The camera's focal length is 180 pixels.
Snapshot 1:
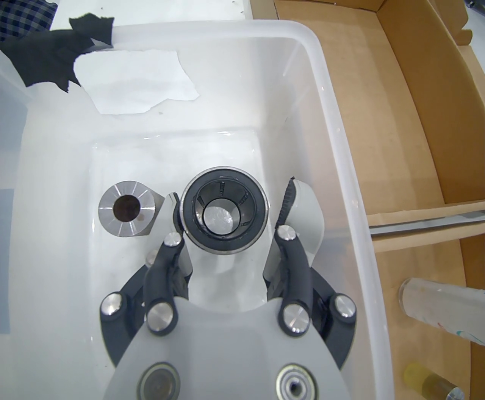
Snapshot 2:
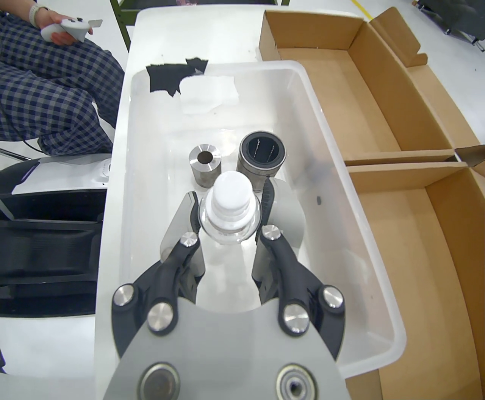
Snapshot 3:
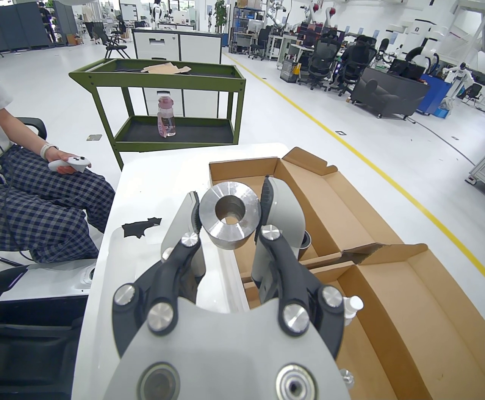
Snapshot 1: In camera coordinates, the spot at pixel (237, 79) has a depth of 12.9 cm.
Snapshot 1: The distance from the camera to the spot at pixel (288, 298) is 6.2 cm.
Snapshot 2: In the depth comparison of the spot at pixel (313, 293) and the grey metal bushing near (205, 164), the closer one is the spot at pixel (313, 293).
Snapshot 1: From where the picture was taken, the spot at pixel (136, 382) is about 4.3 cm away.
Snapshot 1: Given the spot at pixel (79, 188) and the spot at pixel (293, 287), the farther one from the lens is the spot at pixel (79, 188).
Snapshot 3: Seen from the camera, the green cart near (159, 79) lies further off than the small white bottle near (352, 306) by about 51.4 cm.
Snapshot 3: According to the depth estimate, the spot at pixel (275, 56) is 496.1 cm from the camera.
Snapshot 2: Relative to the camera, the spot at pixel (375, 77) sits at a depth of 31.8 cm.
